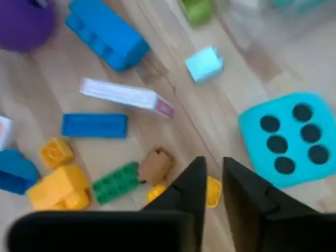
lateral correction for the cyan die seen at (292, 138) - right
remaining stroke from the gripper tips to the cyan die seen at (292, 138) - 8.5 cm
